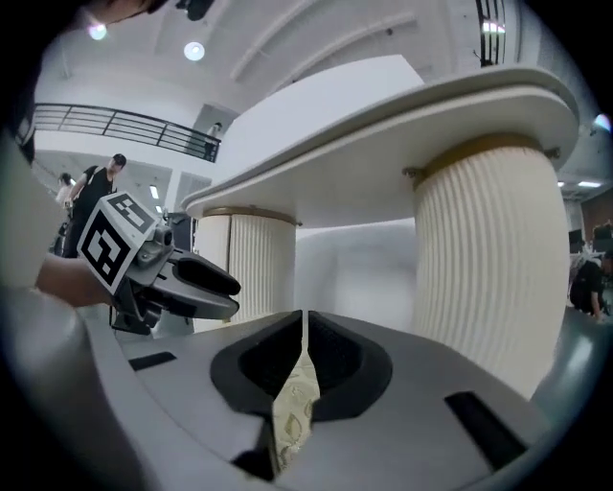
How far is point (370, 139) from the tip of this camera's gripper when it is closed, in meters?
0.215

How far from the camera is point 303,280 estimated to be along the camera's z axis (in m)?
0.927

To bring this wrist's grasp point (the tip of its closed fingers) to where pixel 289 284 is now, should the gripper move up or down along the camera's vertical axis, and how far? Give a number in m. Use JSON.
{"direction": "down", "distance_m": 0.097}

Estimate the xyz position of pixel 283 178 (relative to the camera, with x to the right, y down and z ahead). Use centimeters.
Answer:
(-4.7, -12.7, 26.5)

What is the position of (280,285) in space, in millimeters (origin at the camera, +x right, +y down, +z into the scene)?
(-93, 141, 483)

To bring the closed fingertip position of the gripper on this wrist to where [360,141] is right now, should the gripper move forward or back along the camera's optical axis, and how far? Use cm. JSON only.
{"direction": "forward", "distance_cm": 5.5}

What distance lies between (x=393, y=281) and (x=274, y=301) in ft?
1.673

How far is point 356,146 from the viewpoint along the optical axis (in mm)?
171

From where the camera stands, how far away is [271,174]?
0.253 metres

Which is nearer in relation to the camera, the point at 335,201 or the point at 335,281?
the point at 335,201

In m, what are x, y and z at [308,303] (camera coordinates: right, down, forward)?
(0.011, 0.378, 0.888)

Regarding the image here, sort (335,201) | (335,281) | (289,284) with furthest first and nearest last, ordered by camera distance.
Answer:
(335,281)
(289,284)
(335,201)

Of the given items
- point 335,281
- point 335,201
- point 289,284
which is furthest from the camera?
point 335,281

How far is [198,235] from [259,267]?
0.834 feet

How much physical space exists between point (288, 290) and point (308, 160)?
440 mm

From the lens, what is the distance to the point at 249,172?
10.42 inches

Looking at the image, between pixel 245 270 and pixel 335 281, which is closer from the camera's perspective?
pixel 245 270

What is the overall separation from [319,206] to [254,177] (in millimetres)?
196

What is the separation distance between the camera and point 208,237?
0.414 m

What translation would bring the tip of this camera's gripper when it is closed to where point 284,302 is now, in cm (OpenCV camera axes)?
(-7.3, 15.7, 39.3)

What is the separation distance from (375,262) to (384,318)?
0.275m

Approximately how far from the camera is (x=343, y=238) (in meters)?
0.758

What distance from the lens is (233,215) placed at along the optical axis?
41.3 centimetres

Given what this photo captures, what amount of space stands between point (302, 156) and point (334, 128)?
70 mm

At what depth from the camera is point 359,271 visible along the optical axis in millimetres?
691

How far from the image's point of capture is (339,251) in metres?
0.769

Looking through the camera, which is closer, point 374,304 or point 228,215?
point 228,215
